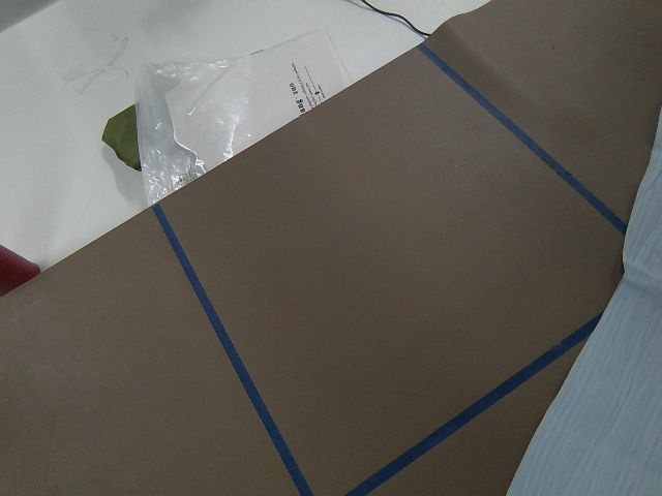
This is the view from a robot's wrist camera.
Query: whether the point at (587, 337) is farther from the viewer than the point at (409, 138)
Reply YES or NO.
Result: NO.
Query: What's the z-distance of the point at (631, 429) from the camera? Report lengths in centimeters.
Result: 40.8 cm.
Query: Find the depth of the point at (197, 64). Report lengths in centimeters.
Result: 82.2 cm.
Query: What's the distance from my viewpoint to the point at (422, 254)? Report lengths in centimeters.
Result: 50.9 cm.
Query: The point at (55, 157) is less than 200 cm from camera, true? Reply YES or NO.
Result: YES.
